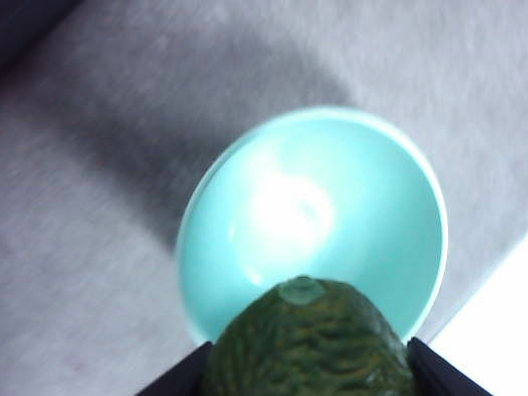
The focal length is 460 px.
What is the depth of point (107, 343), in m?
0.227
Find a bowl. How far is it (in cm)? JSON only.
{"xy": [324, 192], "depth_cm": 23.9}
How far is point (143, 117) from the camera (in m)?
0.210
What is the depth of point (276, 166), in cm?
22.7
